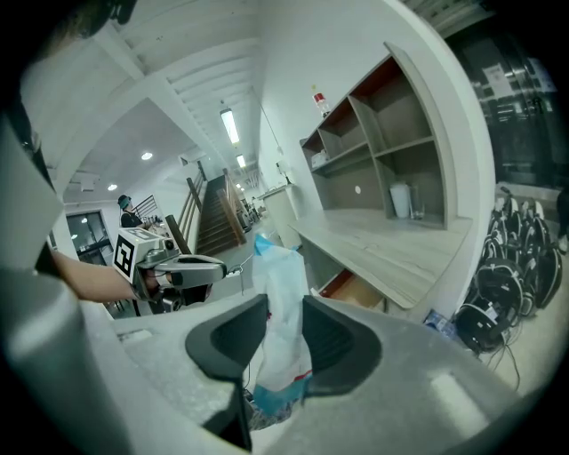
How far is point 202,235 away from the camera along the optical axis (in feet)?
11.052

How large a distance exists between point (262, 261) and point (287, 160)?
198.2 centimetres

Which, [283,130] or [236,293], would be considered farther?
[283,130]

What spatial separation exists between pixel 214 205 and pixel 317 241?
4.043 m

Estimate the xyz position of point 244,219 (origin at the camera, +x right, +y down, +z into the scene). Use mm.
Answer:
(-1204, -242, 3871)

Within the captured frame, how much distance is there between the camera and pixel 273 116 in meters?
1.566

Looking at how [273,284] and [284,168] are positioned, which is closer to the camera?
[273,284]

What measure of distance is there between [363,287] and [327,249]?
0.188m

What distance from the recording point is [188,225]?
124.33 inches

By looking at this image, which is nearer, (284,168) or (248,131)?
(284,168)

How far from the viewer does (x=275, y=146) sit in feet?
6.757

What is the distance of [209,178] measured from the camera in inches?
174.16

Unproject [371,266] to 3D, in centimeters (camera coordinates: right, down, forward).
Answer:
(22.9, 10.2, 31.7)

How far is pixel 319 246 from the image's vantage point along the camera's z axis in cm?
53.9

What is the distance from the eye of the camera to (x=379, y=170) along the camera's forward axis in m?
0.459

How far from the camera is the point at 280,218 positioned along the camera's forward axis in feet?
5.148

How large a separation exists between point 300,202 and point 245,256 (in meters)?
1.202

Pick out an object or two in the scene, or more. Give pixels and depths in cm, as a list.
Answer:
- soft blue-and-white plastic packet [280,285]: 10.5 cm
